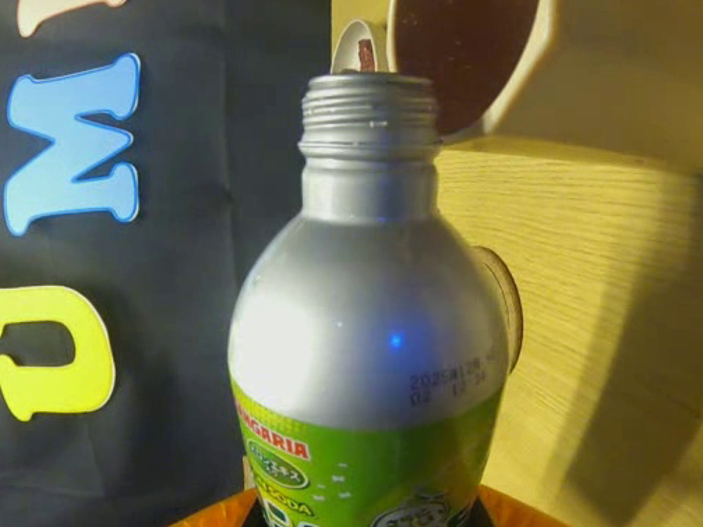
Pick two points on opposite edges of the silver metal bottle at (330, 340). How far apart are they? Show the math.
Real size ~ 5.8 cm
Opposite edges: (235, 311), (503, 393)
Apparent size = sqrt((503 - 235)**2 + (393 - 311)**2) = 280 px
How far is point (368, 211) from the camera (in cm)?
8.2
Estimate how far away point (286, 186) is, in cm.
72.1
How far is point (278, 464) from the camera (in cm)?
9.3
